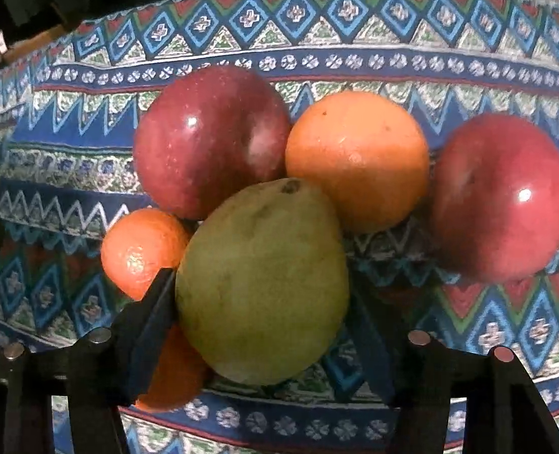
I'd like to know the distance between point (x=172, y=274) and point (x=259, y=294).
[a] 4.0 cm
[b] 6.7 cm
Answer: [a] 4.0 cm
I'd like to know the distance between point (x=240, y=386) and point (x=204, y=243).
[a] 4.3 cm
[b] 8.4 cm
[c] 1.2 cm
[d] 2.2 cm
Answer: [b] 8.4 cm
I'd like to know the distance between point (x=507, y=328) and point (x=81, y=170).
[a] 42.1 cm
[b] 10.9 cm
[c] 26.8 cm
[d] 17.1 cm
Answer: [c] 26.8 cm
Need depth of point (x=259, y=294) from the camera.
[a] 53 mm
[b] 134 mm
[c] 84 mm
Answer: [c] 84 mm
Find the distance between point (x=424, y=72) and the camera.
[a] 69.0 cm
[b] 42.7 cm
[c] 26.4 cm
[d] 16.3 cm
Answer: [d] 16.3 cm
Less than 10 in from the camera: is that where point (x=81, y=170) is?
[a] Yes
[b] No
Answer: [a] Yes
